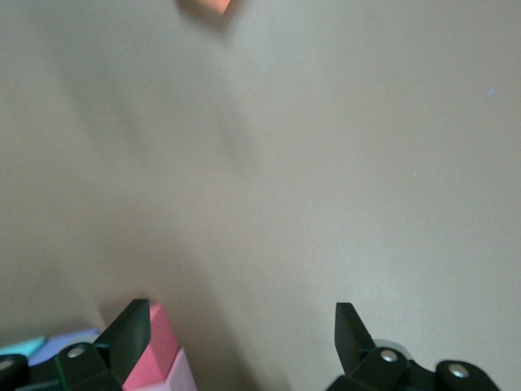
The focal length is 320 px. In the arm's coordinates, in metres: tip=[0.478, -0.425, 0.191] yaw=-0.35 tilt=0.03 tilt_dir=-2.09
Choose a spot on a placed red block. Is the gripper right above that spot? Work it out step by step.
Placed red block: at (161, 338)
Going straight down, the gripper lands at: (254, 233)
Gap right in the image ≈ -0.104 m
Gap up in the image ≈ -0.109 m
Image right, in the arm's axes = (cos(yaw), sin(yaw)) = (cos(-0.35), sin(-0.35)) = (0.939, -0.343)
Image up, in the arm's axes = (-sin(yaw), cos(yaw)) = (0.343, 0.939)
Move = gap right × image right + gap up × image up = -0.104 × (0.939, -0.343) + (-0.109) × (0.343, 0.939) = (-0.135, -0.067) m
Goal = tip + move = (0.478, -0.425) + (-0.135, -0.067) = (0.343, -0.492) m
Distance to move = √((-0.135)² + (-0.067)²) = 0.151 m
Lined up (within 0.02 m)? 0.151 ≥ 0.02, so no
